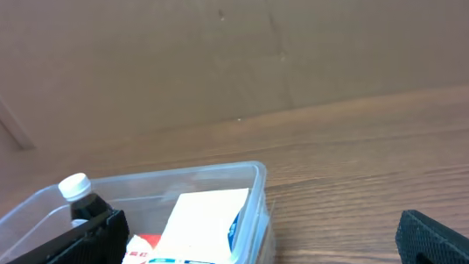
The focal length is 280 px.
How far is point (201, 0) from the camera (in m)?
0.566
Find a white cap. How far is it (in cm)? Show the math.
Pixel: (74, 187)
Opposite edges: (62, 193), (88, 180)
Size in pixels = √((88 − 62)² + (193 − 180)²) = 29 px
True size ≈ 3.4 cm
Distance = focal length × true size ÷ size in pixels = 280 × 3.4 ÷ 29 = 32.8 cm
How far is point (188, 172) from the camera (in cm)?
32.5
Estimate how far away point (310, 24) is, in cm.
54.7
